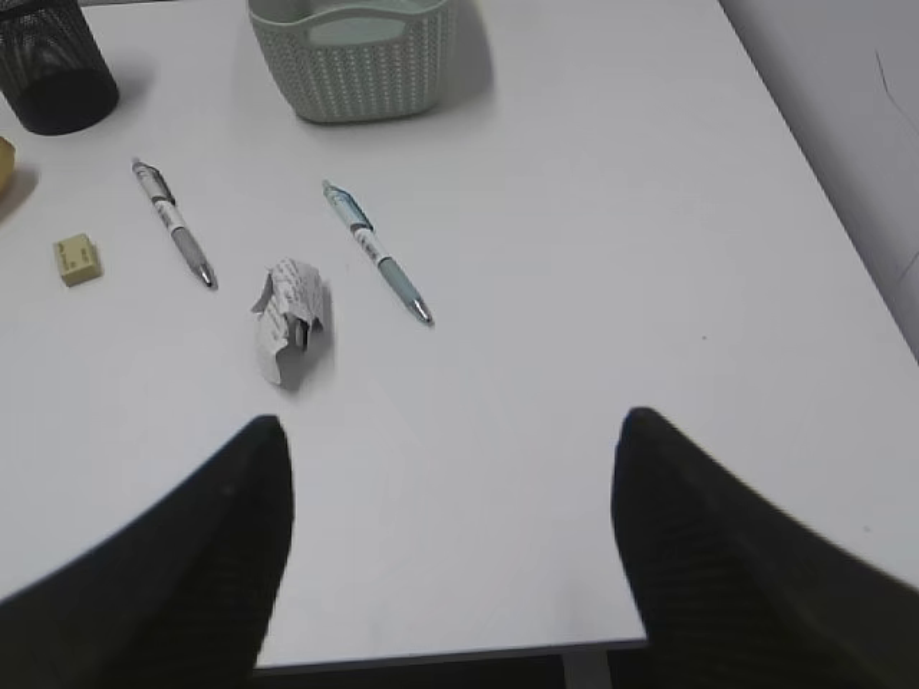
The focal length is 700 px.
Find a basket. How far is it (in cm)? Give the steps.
Pixel: (371, 58)
Edge pixels: (266, 61), (450, 61)
Size in pixels = 450 − 266 = 184 px
Actual size ≈ 13.0 cm
Distance from the camera = focal length × actual size ÷ size in pixels = 700 × 13.0 ÷ 184 = 49.5 cm
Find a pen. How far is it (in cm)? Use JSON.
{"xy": [342, 201], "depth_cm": 48.1}
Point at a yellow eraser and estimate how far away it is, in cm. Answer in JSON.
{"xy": [78, 259], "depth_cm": 44.9}
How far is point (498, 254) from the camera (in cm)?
45.3
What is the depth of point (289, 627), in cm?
31.9
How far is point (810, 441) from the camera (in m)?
0.368
